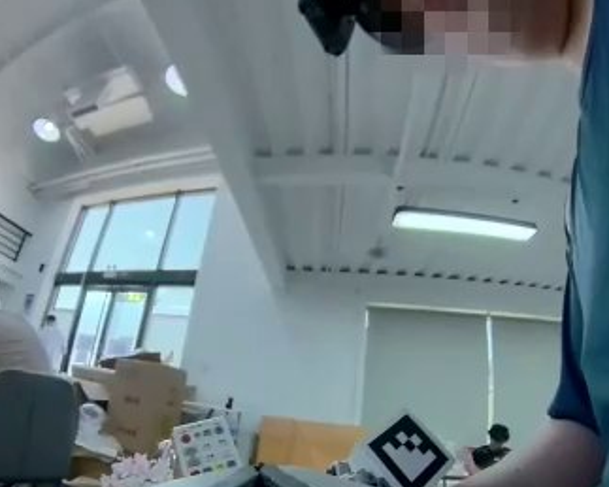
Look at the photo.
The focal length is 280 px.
quick q: the spot at (151, 386) farther from cam than the spot at (142, 116)? Write 1 for yes and 0 for no.
0
Need depth of the spot at (29, 174) from the camera.
Approximately 4.97 m.
Please determine how far apart the spot at (151, 386) and the spot at (487, 253) are.
Approximately 4.06 m.
Depth estimate for the spot at (310, 352), please.
Approximately 3.60 m.
Depth to the spot at (345, 255), please.
Approximately 3.85 m.
